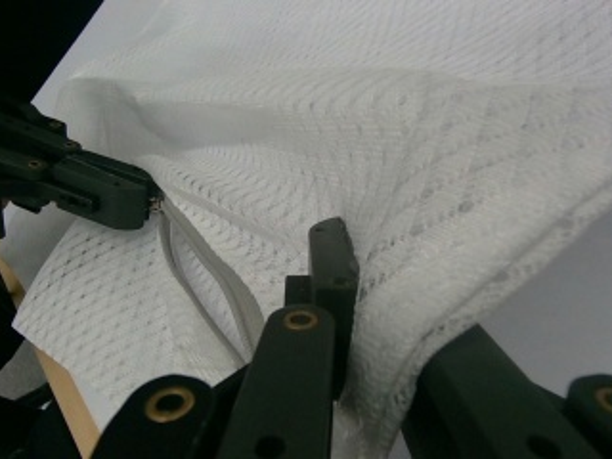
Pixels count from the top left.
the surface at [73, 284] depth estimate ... 22.4 centimetres
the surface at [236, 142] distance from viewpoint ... 21.7 centimetres
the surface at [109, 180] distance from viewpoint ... 19.4 centimetres
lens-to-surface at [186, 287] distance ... 18.9 centimetres
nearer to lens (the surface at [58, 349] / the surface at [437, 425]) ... the surface at [437, 425]
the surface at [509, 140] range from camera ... 12.7 centimetres
